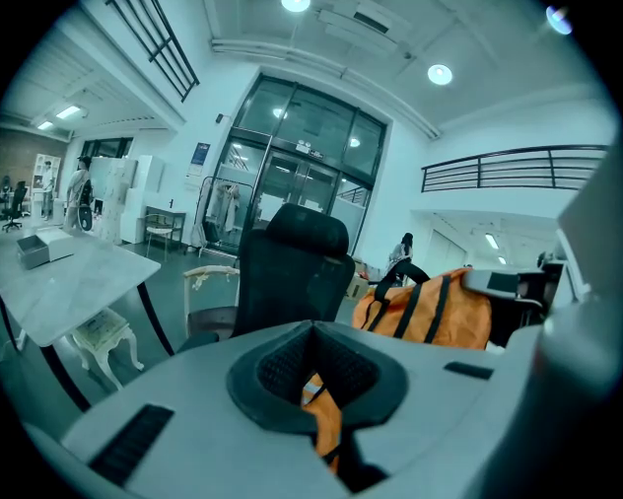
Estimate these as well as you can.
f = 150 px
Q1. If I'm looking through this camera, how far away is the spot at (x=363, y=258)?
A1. Estimated at 3271 mm.

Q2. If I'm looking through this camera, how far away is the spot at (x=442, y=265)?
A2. Estimated at 4140 mm.

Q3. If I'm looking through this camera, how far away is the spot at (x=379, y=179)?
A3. Estimated at 3141 mm.

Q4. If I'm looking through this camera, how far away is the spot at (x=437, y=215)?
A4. Estimated at 3604 mm.

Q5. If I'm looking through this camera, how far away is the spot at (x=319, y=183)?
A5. Estimated at 3092 mm.

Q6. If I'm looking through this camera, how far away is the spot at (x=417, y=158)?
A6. Estimated at 3117 mm.

